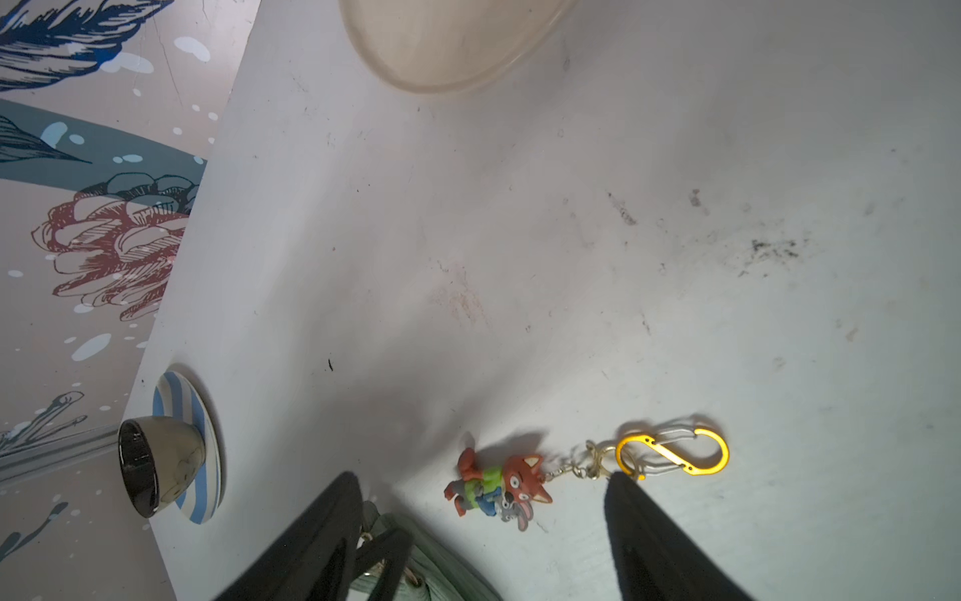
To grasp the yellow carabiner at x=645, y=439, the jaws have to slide right.
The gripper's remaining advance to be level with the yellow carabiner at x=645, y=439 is 7.1 centimetres.
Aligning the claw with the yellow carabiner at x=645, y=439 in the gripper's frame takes 8.8 centimetres to the right and 5.9 centimetres down.
